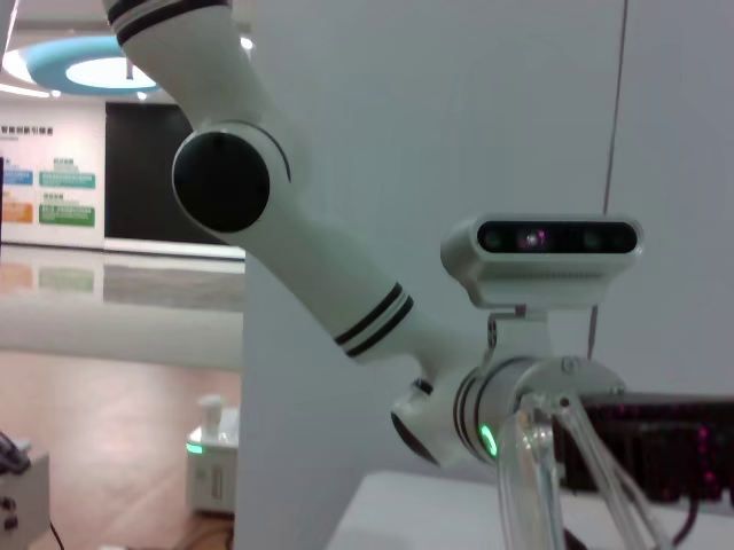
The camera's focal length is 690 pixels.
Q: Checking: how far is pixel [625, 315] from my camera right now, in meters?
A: 0.721 m
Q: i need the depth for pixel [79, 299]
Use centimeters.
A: 547.0 cm
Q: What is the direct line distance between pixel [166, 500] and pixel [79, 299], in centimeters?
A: 351.4 cm
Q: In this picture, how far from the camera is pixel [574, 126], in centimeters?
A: 71.0 cm
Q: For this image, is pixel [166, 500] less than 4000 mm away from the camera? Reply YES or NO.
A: YES
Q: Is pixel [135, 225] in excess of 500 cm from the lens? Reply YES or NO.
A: YES
